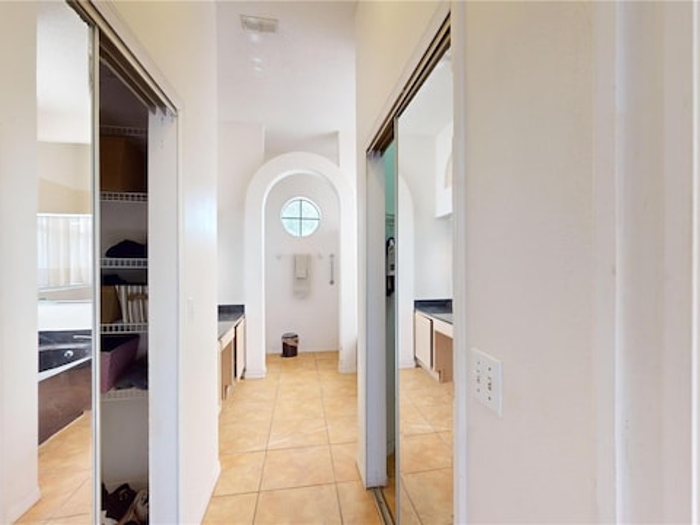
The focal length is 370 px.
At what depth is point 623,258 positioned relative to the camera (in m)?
0.40

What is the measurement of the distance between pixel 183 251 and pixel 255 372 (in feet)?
10.1

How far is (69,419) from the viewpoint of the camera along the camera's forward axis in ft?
3.88

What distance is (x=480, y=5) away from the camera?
2.71 ft

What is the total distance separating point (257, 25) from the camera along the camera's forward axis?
8.85 ft

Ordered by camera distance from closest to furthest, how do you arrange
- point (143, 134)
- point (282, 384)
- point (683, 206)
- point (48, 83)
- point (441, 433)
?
point (683, 206), point (48, 83), point (441, 433), point (143, 134), point (282, 384)

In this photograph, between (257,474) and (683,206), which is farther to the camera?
(257,474)

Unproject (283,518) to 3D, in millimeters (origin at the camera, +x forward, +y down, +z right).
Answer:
(2012, 1370, -350)

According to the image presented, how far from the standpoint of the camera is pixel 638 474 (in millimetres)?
379

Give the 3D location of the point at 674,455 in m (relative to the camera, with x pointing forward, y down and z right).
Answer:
(0.34, 0.18, 0.31)

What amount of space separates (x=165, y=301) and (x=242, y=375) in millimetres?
3027

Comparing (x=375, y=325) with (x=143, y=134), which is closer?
(x=143, y=134)

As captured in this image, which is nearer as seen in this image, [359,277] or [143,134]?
[143,134]

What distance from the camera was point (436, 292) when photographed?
1.66 metres

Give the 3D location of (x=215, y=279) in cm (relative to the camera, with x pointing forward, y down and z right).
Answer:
(239, 11, -85)

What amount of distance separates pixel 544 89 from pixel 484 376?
1.91 feet

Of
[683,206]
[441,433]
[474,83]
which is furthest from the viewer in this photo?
[441,433]

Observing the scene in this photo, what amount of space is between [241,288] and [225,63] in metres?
2.55

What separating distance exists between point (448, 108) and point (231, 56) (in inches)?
97.8

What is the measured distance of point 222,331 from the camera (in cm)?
337

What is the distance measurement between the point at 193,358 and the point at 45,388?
80 centimetres

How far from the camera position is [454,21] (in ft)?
3.10

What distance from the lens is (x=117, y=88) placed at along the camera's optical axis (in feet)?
5.58
